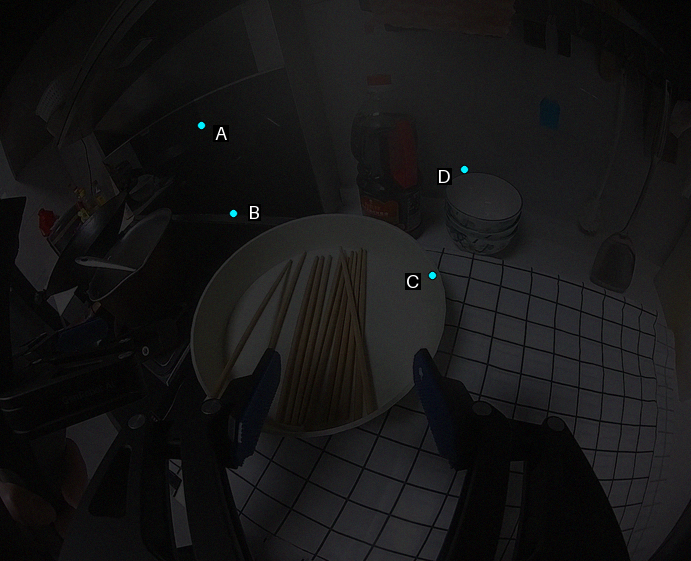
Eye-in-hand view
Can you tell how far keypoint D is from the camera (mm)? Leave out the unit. 383
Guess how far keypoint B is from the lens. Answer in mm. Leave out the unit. 567
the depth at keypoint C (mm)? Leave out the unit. 280
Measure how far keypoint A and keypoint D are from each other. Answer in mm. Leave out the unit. 483
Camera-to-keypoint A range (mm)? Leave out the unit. 396
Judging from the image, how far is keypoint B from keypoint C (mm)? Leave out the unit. 477
